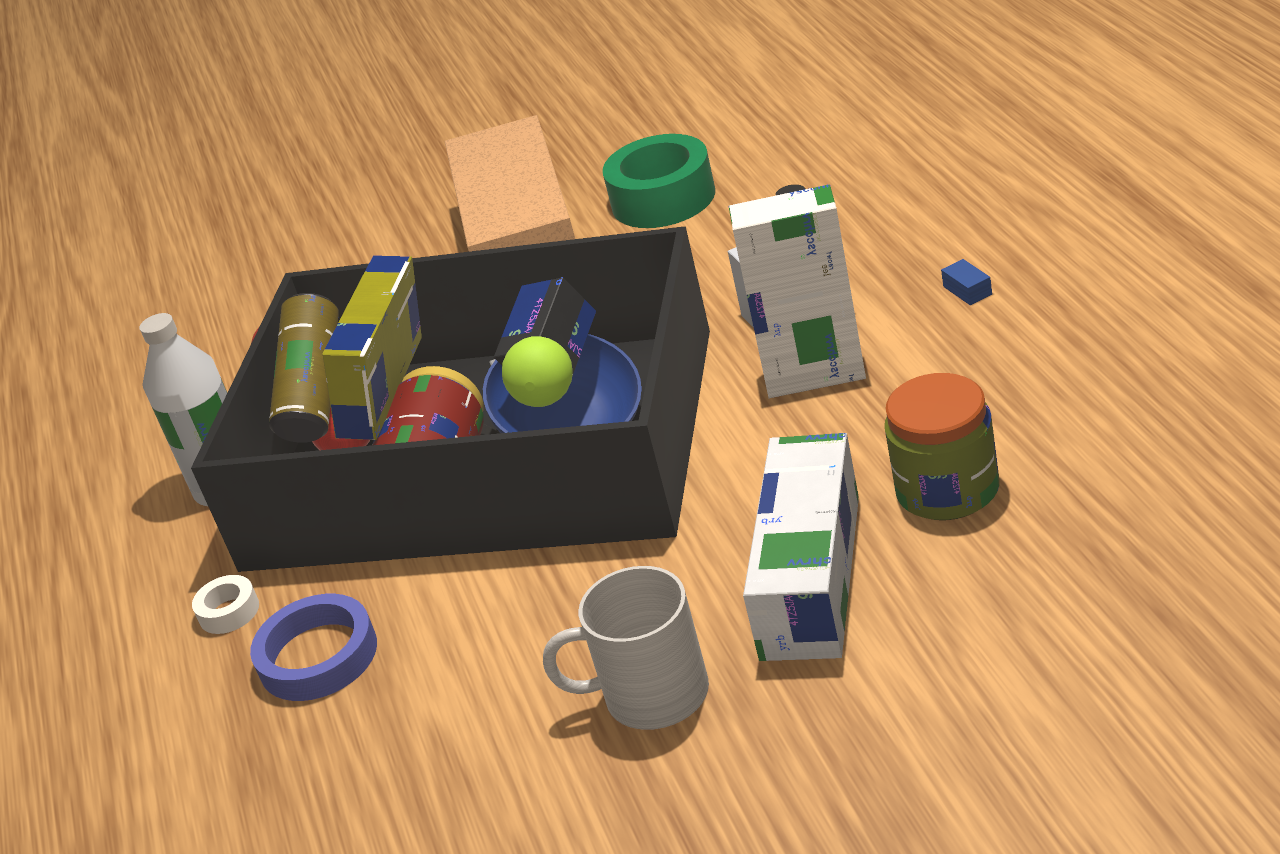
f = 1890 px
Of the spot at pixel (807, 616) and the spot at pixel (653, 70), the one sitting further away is the spot at pixel (653, 70).
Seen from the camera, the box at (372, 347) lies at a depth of 1.61m.
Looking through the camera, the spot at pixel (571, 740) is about 1.42m away.
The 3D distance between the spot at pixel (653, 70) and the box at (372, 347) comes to 0.81m.
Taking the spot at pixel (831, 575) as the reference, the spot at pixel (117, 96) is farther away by 1.16m.
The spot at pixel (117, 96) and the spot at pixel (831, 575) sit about 1.55m from each other.
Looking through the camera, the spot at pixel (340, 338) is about 1.61m away.
